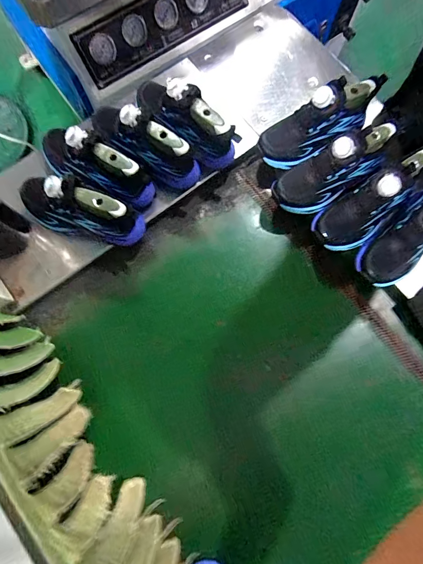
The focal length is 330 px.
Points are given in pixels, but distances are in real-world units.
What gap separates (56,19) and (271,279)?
1.783ft

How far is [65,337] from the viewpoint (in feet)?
1.88

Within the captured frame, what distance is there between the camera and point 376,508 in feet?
1.74

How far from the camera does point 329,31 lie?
1.00m

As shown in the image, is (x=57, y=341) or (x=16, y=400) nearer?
(x=16, y=400)

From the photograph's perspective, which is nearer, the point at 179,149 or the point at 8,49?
the point at 179,149

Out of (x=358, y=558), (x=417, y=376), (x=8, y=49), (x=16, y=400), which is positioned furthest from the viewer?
(x=8, y=49)

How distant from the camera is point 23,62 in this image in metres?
1.41

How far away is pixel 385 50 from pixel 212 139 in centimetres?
214.7

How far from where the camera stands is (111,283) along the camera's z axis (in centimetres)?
59.6

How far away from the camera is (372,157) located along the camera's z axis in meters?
0.55

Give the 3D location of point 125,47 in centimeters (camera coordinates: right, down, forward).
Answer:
(-18.8, -51.2, 72.5)

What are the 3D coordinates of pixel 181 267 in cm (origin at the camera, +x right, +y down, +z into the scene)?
(-5.5, -2.7, 61.2)

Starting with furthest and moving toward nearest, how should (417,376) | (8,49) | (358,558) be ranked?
(8,49) > (417,376) > (358,558)

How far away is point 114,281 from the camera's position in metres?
0.60

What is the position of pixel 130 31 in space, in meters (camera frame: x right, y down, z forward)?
(-0.170, -0.526, 0.697)

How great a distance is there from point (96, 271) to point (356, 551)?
61.2 cm

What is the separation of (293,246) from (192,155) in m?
0.24

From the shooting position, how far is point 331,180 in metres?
0.55

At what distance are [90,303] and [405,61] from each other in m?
2.46

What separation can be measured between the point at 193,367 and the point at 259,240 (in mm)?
261

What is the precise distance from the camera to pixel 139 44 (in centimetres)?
73.4
